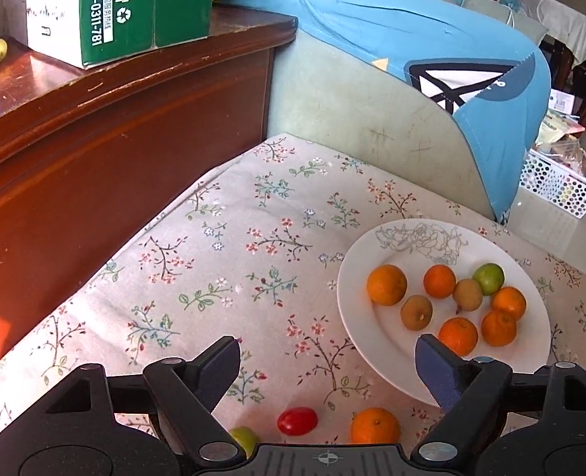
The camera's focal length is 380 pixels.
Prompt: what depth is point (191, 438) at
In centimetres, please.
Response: 6.5 centimetres

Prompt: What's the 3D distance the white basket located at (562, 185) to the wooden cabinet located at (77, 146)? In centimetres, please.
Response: 134.0 centimetres

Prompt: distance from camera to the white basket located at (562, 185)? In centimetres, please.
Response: 103.2 centimetres

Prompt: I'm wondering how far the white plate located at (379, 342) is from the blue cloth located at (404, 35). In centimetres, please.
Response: 30.5 centimetres

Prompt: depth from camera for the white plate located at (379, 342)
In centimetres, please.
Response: 27.2 centimetres

